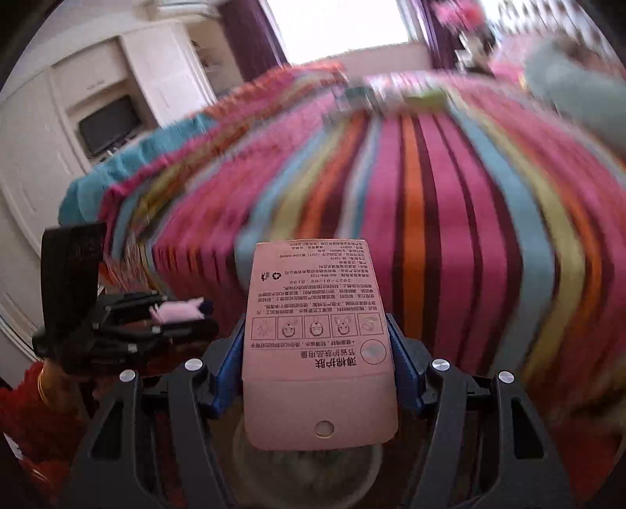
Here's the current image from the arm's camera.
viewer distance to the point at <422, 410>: 2.4 in.
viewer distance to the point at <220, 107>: 27.3 in.
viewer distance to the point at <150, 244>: 15.0 in.
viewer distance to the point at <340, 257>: 4.9 in.
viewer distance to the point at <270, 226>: 10.2 in.
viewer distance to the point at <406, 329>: 7.1 in.
